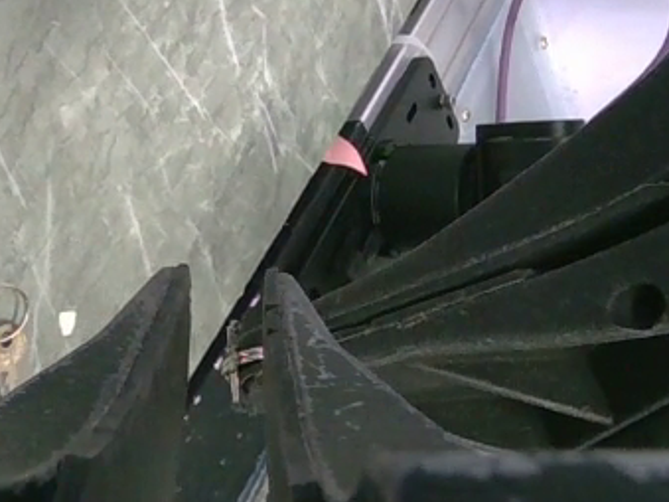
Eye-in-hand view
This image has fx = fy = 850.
The estimated depth of the spot at (594, 22) from the camera is 70.8 centimeters.
The estimated depth of the spot at (598, 275) from the camera is 15.7 centimeters.
The estimated depth of the spot at (125, 382) from the camera is 9.4 centimeters.
The estimated depth of the spot at (344, 80) from the camera is 48.6 centimeters.
